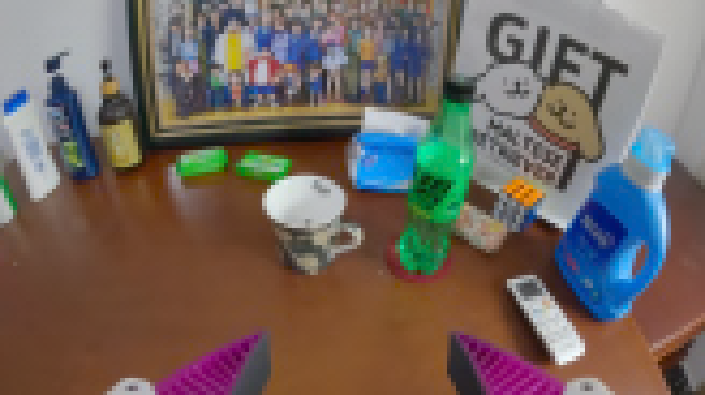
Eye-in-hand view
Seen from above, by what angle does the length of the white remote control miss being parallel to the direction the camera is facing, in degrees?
approx. 15°
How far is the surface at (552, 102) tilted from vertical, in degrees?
approx. 0°
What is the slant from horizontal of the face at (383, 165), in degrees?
approx. 64°
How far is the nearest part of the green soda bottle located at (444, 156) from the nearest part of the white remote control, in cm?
approx. 9.2 cm
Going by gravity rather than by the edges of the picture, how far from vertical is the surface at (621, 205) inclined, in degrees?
approx. 2°
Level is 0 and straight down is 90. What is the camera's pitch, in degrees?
approx. 39°
